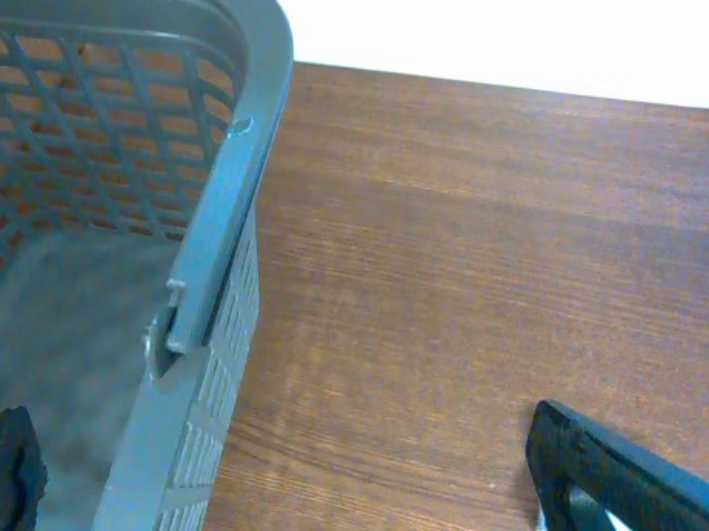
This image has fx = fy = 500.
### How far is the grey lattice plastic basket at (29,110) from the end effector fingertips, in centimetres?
~33.2 centimetres

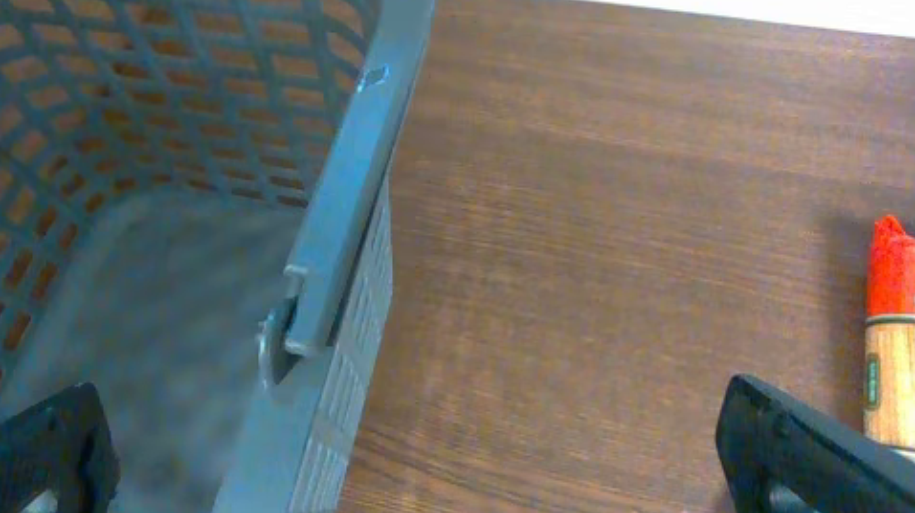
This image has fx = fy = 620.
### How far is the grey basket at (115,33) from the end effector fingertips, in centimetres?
~31.5 centimetres

